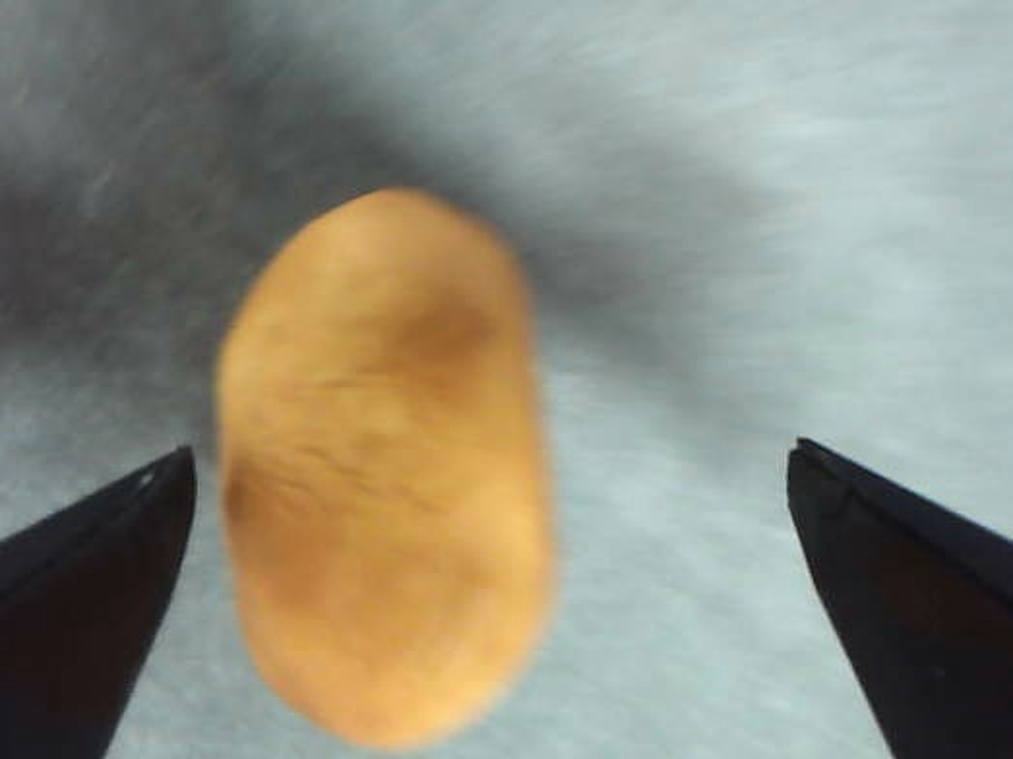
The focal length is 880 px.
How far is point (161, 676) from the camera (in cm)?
18.8
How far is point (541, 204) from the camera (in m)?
0.185
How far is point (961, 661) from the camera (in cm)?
9.3
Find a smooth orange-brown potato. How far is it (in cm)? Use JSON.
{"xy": [388, 498], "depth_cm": 13.0}
